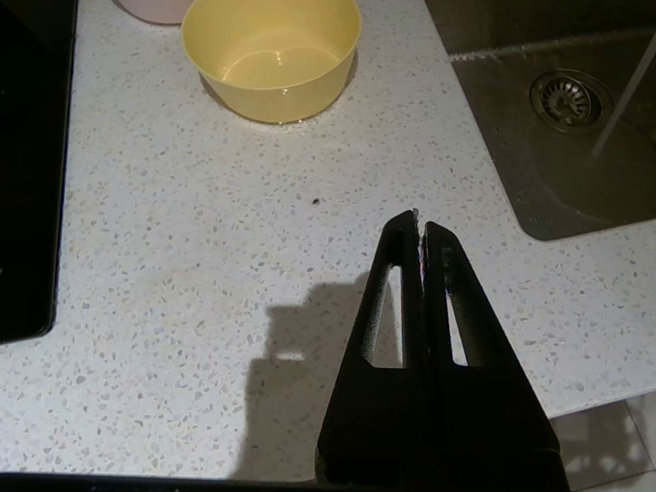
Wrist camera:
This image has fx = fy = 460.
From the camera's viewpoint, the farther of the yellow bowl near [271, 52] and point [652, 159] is point [652, 159].
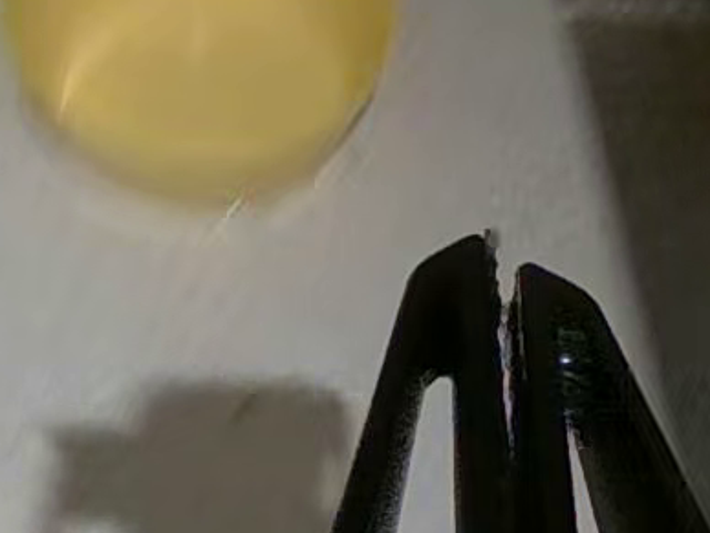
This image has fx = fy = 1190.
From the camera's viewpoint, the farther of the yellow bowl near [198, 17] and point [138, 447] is the yellow bowl near [198, 17].
